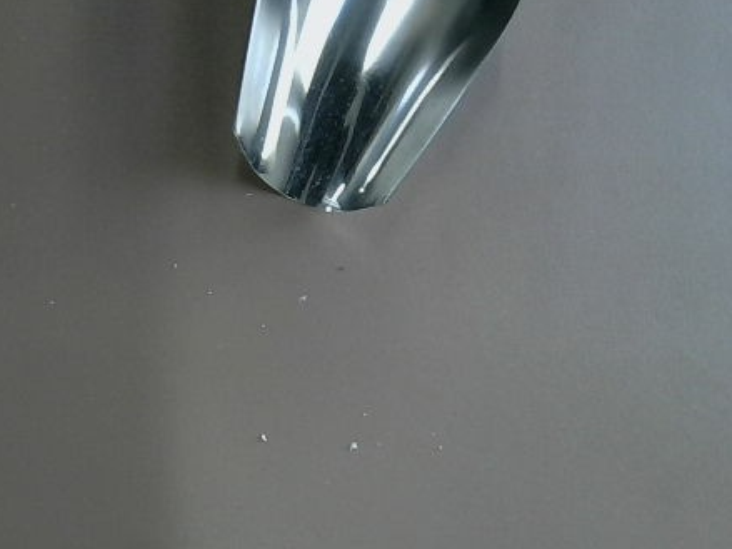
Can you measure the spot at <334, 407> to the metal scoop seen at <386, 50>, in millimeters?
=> 150 millimeters.
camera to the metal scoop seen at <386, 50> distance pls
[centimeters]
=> 31.3 centimeters.
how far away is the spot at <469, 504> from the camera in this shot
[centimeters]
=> 34.1 centimeters.
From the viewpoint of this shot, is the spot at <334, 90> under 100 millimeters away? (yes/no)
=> No.
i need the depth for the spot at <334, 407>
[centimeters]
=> 33.4 centimeters.
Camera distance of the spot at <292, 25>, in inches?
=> 12.0 inches.
